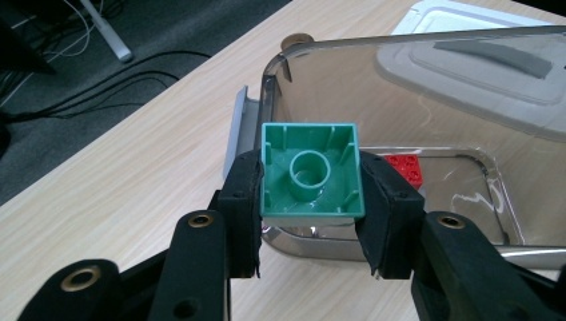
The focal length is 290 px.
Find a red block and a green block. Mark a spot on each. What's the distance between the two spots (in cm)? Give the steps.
Red block: pixel (403, 162), depth ≈ 28.1 cm
Green block: pixel (299, 143), depth ≈ 11.6 cm
Gap in the image plane ≈ 11.1 cm
Depth gap = 28.1 − 11.6 = 16.5 cm
Total distance = √(gap in the image plane² + depth gap²) = √(11.1² + 16.5²) = 19.9 cm
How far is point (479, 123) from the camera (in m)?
0.298
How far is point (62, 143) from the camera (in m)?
1.232
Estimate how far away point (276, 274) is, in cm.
26.7
